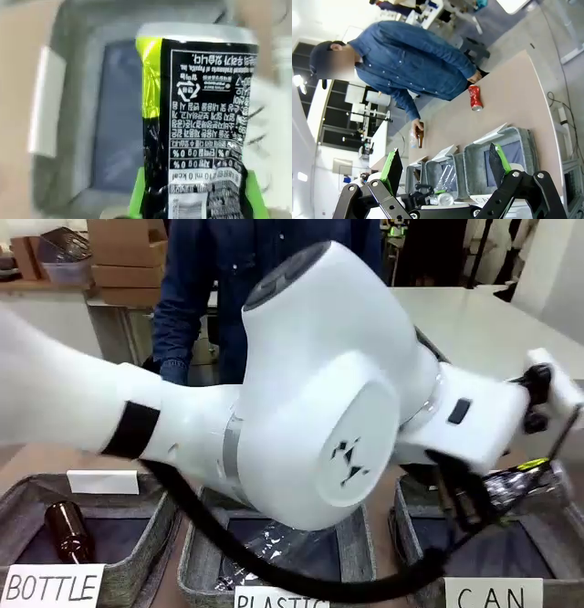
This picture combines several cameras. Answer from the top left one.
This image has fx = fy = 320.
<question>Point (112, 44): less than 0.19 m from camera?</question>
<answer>no</answer>
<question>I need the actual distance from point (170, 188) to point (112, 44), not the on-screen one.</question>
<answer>~0.359 m</answer>
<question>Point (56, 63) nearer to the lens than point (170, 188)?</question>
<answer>no</answer>
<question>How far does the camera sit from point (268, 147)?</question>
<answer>The camera is 0.291 m from point (268, 147).</answer>
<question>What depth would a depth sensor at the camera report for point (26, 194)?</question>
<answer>Depth: 0.439 m.</answer>
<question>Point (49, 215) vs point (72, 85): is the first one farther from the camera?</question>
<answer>no</answer>
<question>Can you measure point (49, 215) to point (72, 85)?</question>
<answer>0.178 m</answer>
